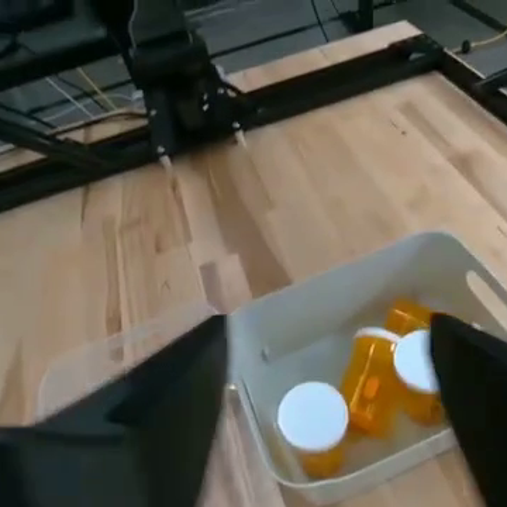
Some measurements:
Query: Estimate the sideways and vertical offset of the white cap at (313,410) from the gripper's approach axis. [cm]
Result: 0.2 centimeters to the right, then 13.7 centimeters down
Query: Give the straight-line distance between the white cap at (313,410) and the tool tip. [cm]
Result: 19.4 centimeters
